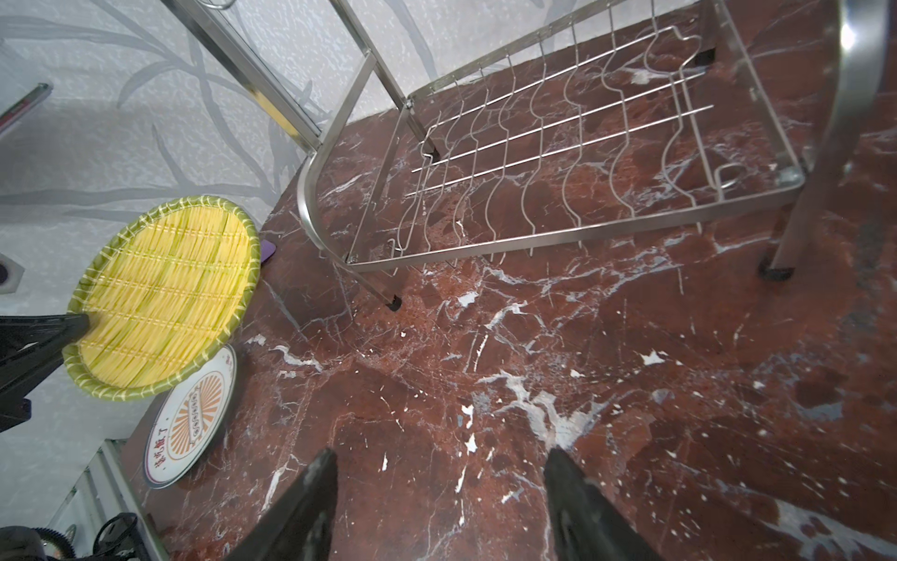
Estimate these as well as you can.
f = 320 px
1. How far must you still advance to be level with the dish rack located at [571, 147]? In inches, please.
11.9
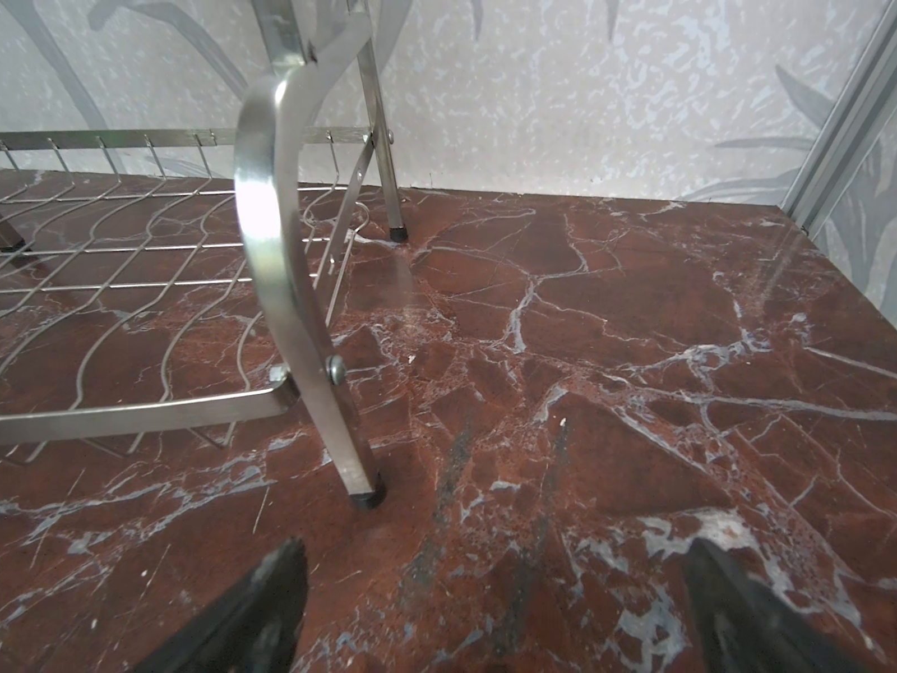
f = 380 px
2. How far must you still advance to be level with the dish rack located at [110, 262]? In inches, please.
9.9
